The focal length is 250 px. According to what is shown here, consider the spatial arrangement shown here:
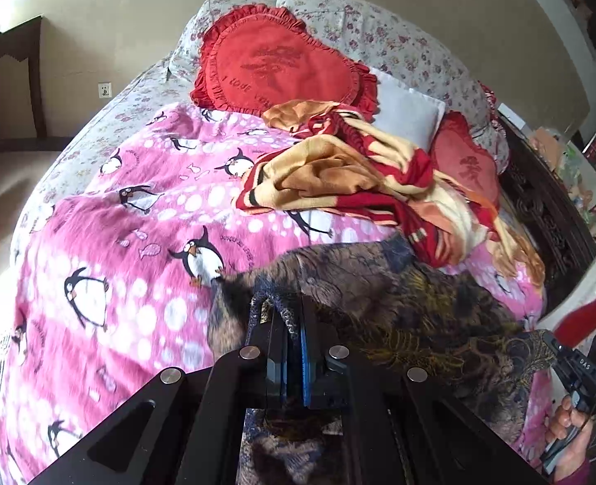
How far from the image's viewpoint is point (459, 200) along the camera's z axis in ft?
1.10

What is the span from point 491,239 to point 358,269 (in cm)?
37.9

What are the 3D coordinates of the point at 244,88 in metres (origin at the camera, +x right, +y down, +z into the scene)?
(-0.110, -0.323, 0.453)

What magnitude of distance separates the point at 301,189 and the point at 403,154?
141 millimetres

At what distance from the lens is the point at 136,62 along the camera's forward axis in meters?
0.72

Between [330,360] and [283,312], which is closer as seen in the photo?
[330,360]

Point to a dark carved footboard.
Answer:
[541,205]

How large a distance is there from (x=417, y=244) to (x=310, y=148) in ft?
0.58

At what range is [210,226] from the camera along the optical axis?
8.71 inches

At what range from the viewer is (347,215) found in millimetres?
262

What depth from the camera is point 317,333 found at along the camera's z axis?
8.9 cm

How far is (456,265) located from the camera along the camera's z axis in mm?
311

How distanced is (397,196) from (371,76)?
1.438 feet

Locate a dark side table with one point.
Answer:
(2,56)

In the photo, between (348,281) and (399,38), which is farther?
(399,38)

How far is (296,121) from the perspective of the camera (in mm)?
418

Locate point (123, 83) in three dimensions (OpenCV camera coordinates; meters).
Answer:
(-0.787, -0.730, 0.778)

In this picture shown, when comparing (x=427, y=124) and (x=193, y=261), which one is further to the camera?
(x=427, y=124)

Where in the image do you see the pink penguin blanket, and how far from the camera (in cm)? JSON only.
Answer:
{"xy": [129, 221], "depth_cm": 20.1}

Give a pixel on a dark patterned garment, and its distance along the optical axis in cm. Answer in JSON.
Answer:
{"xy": [397, 303], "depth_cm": 22.4}

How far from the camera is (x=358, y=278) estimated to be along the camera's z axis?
0.21m

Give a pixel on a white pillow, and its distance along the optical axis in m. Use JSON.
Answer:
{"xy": [409, 114], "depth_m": 0.576}
